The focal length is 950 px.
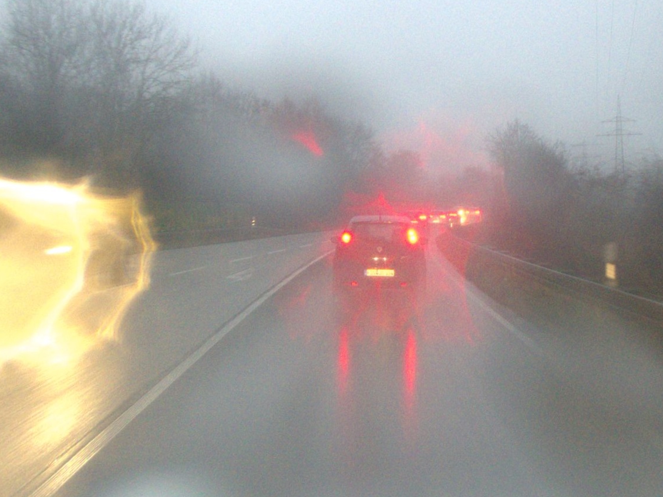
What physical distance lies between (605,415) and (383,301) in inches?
178

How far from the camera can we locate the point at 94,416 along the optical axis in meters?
7.18

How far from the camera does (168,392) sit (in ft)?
27.2

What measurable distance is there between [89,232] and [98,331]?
6.79 meters

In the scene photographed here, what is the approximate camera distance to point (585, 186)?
1150 inches

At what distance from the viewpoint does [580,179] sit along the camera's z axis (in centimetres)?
2934

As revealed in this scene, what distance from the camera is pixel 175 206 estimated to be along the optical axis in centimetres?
4037

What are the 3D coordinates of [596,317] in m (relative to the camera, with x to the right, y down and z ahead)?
(3.84, 0.95, 13.59)

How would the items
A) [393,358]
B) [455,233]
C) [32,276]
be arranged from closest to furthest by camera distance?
1. [393,358]
2. [32,276]
3. [455,233]

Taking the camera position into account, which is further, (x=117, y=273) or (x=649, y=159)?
(x=649, y=159)

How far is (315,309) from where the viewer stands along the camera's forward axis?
1529 cm

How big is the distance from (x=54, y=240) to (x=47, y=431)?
12042 mm

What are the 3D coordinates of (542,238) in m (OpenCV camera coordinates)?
(6.93, -0.30, 30.86)

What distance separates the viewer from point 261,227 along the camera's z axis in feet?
174

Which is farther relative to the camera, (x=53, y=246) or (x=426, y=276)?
(x=53, y=246)

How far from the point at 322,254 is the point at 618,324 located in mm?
4885

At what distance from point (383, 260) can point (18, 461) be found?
994cm

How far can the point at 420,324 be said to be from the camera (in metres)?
15.3

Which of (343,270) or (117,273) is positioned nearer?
(343,270)

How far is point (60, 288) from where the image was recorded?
18329 mm

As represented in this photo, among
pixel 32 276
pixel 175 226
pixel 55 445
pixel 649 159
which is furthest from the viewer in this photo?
pixel 175 226

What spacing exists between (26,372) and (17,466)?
10.9 ft

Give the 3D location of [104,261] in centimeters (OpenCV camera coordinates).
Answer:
(-441, 24, 1874)
